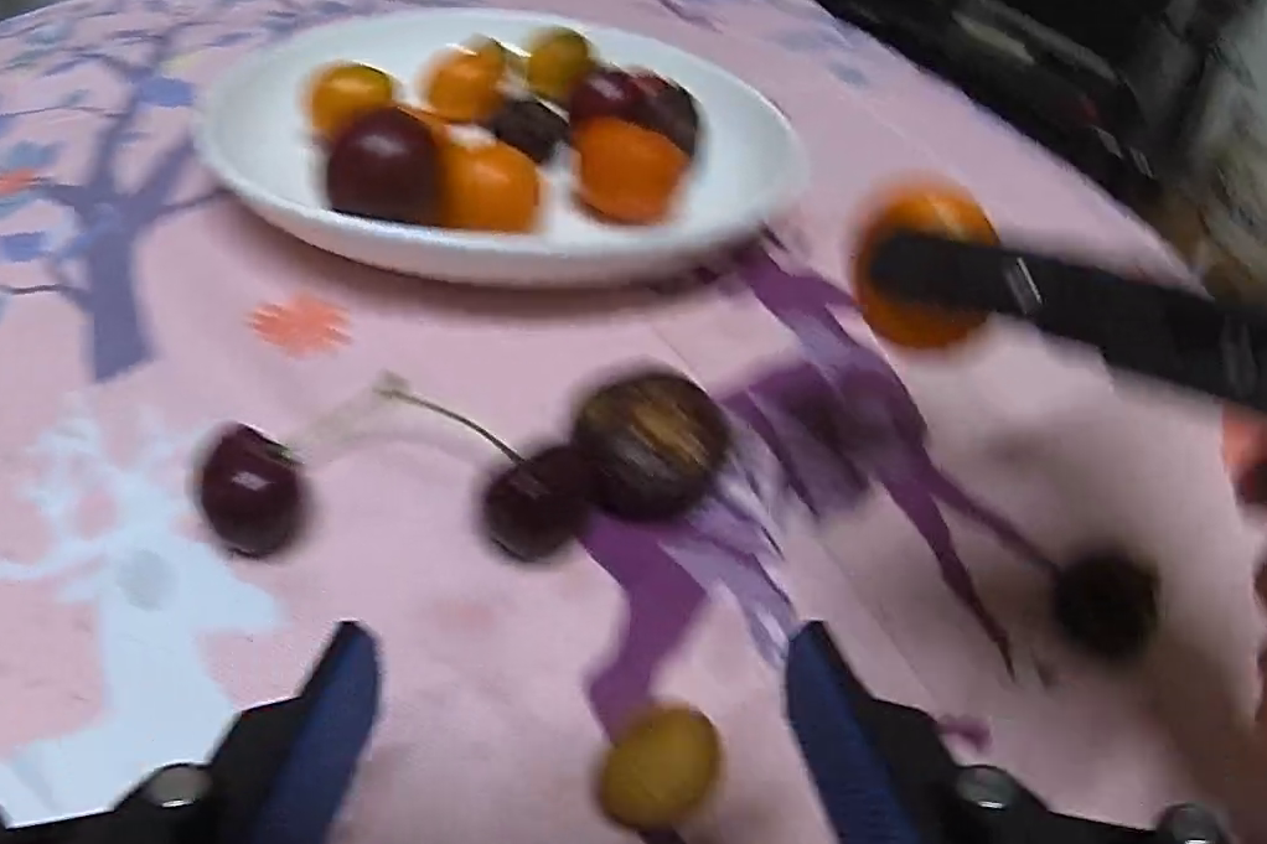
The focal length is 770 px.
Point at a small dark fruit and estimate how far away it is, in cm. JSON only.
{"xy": [648, 433], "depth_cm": 18.7}
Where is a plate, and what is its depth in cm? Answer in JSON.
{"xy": [256, 143], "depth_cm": 27.6}
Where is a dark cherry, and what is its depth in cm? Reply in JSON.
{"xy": [249, 477], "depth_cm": 16.0}
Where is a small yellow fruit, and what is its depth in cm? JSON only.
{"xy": [662, 769], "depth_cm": 13.2}
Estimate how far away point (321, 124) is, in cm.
28.1
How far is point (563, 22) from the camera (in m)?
0.375
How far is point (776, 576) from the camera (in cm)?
18.9
